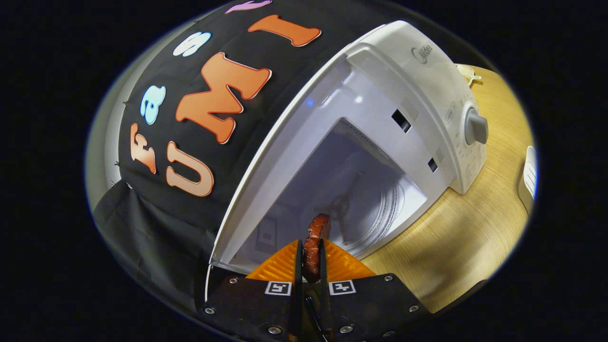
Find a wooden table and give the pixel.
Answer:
[456, 237]

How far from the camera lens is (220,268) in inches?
6.68

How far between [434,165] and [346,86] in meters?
0.13

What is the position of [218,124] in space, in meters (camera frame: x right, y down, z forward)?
(-0.330, -0.224, 0.472)

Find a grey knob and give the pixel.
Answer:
(475, 127)

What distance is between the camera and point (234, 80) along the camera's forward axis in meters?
0.38

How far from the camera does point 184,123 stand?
1.415 ft

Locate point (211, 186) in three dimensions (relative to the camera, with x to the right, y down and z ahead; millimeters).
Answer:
(-463, 49, 635)

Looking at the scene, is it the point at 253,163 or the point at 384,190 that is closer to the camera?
the point at 253,163

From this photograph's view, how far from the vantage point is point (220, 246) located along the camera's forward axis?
0.15 metres

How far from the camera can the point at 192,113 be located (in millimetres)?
416

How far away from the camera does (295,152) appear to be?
0.325ft

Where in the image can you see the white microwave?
(418,85)

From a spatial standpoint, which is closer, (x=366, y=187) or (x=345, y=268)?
(x=345, y=268)

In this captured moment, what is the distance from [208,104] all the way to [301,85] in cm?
34.1

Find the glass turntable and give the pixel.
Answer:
(380, 208)

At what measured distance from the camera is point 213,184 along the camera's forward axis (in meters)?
0.63

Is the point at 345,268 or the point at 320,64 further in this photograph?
the point at 320,64

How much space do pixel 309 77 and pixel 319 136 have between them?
482 mm

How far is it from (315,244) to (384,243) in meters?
0.16

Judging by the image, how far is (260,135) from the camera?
531 mm
